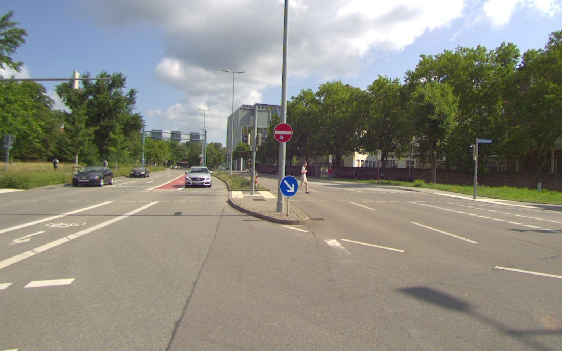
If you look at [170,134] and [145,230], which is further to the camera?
[170,134]

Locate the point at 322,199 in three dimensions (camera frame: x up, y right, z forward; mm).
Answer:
(-1080, 1994, 17130)

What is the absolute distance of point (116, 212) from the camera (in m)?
11.7

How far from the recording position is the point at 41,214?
10.9 m

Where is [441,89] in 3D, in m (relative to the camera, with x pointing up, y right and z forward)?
(7.58, 14.78, 32.42)

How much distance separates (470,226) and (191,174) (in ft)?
64.1

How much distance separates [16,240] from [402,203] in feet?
44.6

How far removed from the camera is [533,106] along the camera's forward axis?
134ft

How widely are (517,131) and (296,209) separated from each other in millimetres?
40820

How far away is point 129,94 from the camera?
74203mm

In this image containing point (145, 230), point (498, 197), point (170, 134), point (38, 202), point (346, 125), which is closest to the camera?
point (145, 230)

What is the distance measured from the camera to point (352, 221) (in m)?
10.1

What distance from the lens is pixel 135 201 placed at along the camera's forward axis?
15.5 meters

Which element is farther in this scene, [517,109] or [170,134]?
[170,134]

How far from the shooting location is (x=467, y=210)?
43.2 feet

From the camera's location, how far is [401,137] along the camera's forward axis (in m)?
51.5

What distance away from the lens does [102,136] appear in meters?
70.8

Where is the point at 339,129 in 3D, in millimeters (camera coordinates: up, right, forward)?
(7296, 9641, 58513)

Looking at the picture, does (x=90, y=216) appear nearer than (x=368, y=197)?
Yes

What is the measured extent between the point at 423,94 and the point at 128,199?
28963 mm

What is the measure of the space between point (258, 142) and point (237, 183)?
647 cm

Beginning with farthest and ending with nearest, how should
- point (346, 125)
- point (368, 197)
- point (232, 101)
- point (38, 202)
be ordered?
point (346, 125) → point (232, 101) → point (368, 197) → point (38, 202)

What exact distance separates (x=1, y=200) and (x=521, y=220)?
18929mm
